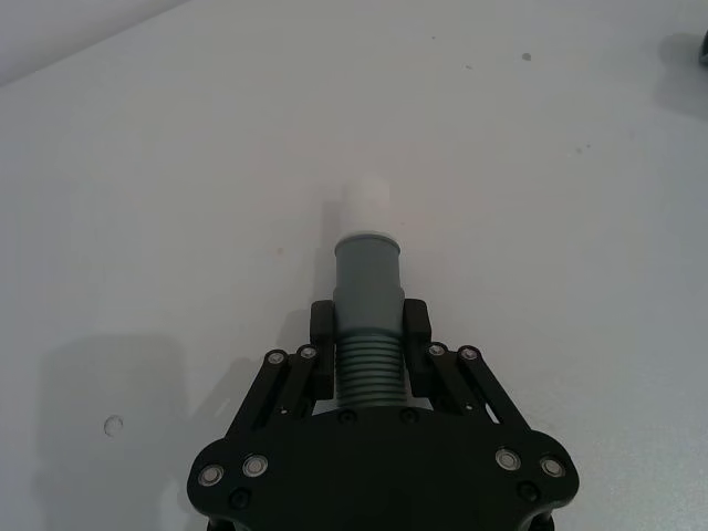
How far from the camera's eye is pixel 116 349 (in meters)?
0.181

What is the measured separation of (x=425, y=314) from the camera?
0.154 m

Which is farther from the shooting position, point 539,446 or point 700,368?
point 700,368

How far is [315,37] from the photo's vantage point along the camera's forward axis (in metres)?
0.256

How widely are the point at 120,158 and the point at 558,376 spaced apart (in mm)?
232

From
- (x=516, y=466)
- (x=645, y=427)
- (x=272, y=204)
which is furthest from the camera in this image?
(x=272, y=204)

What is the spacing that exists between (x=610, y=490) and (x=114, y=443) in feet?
0.586

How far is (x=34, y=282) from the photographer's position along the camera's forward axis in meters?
0.197

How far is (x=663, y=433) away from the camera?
5.96 inches

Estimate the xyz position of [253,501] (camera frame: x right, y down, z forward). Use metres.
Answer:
(-0.020, 0.048, 0.089)

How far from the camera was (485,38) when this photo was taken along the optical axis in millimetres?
237

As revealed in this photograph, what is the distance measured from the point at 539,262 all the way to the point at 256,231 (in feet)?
0.410

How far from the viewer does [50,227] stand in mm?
211

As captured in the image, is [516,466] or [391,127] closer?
[516,466]

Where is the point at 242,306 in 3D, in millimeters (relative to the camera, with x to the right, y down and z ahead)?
(-48, 17, 188)

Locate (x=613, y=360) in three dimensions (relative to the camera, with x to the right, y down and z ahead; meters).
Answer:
(0.097, 0.035, 0.161)

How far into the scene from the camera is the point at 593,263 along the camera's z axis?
0.178 m

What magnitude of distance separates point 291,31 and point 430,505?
263 millimetres

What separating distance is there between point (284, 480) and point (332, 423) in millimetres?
18

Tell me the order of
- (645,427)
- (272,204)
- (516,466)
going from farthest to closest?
(272,204) > (645,427) > (516,466)

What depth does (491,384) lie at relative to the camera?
129mm

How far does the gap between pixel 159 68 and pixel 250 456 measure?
0.811ft

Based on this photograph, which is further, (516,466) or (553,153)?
(553,153)
